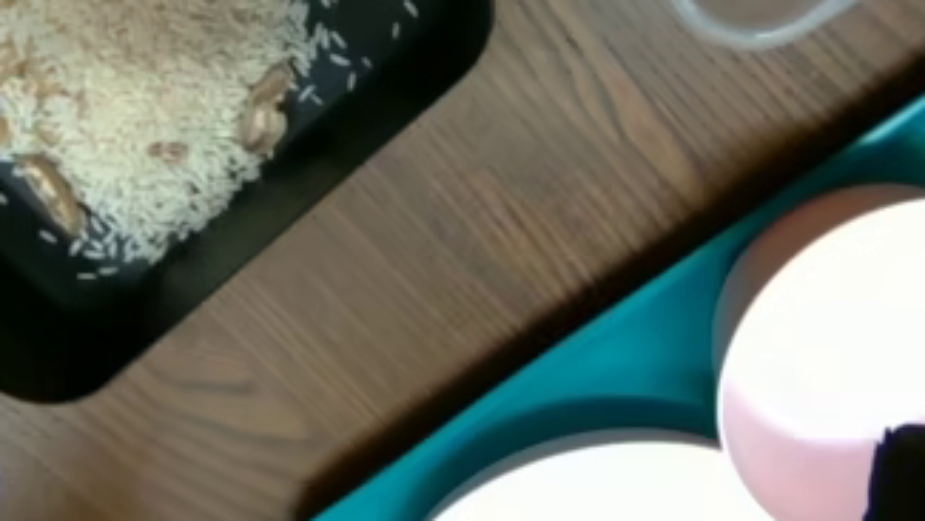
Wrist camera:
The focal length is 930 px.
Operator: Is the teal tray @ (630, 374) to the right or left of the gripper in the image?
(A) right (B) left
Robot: A
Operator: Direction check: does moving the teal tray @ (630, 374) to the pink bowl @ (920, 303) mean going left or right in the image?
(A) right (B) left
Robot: A
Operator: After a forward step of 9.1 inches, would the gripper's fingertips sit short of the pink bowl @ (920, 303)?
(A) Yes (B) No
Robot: B
